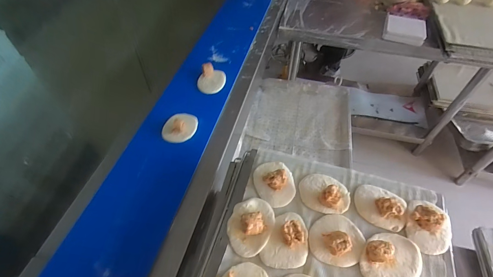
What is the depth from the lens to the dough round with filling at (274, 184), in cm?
54.8
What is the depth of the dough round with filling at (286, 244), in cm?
47.8
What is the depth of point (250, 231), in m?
0.470
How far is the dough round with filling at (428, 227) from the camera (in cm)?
48.9
